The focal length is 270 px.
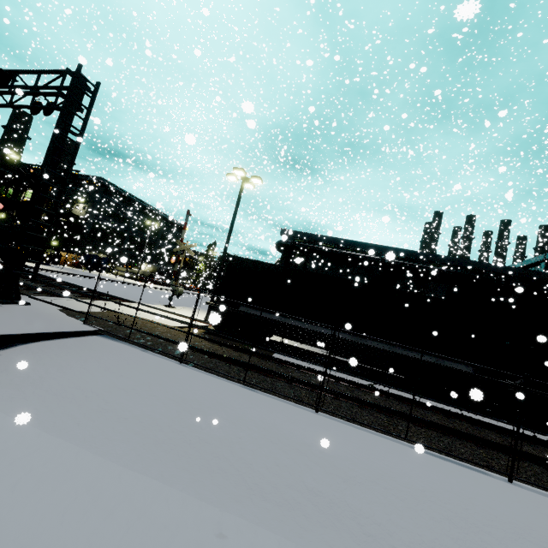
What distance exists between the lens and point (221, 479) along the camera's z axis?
13.5ft

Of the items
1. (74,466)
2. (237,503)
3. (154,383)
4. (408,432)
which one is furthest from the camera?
(408,432)

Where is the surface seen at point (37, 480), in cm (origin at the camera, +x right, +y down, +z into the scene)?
(-236, 206, 273)

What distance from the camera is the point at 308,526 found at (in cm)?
366

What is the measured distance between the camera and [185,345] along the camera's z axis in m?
3.94

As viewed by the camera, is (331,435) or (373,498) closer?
(373,498)

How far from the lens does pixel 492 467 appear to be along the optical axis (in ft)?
19.9

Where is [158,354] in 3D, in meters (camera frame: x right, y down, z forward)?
(-3.50, 2.44, 8.34)

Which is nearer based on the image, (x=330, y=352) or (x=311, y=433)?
(x=311, y=433)

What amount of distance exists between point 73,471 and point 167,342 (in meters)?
6.56

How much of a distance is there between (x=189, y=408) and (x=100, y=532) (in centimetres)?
320

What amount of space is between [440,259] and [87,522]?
101ft

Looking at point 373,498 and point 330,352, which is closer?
point 373,498

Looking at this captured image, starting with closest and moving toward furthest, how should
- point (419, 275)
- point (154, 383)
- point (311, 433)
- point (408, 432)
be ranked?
point (311, 433)
point (154, 383)
point (408, 432)
point (419, 275)

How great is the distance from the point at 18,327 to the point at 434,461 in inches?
420

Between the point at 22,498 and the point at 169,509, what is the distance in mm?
1320

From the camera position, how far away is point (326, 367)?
275 inches

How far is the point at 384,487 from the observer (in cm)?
445

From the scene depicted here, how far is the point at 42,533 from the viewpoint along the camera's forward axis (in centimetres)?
227

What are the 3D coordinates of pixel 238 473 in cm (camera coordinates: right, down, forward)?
(-56, 313, 429)

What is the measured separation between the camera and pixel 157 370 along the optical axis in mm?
7137

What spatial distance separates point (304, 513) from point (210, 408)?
2.61 m

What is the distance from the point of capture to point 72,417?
15.2ft
